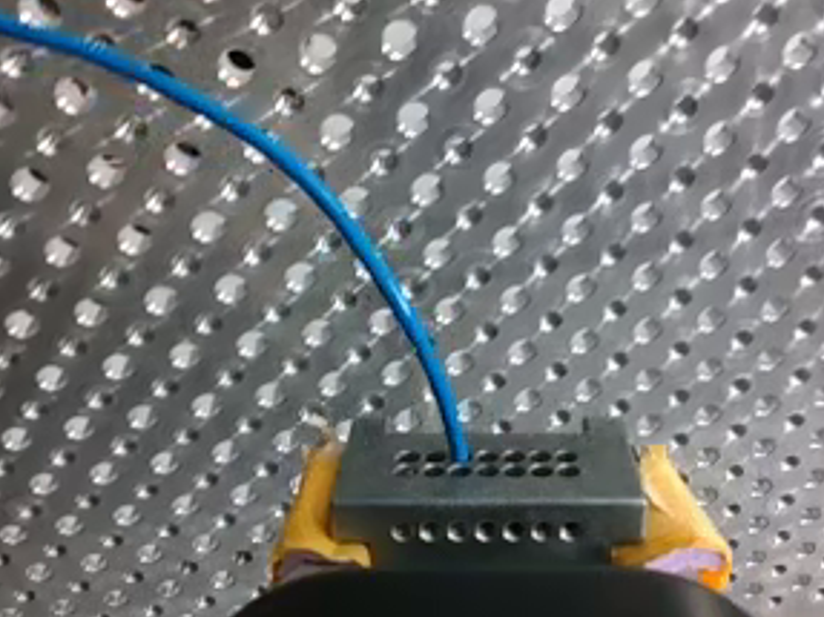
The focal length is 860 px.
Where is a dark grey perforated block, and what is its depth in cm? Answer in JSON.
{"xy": [486, 483], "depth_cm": 11.4}
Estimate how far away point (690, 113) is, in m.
0.230
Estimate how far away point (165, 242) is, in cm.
23.8
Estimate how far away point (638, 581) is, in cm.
8.1
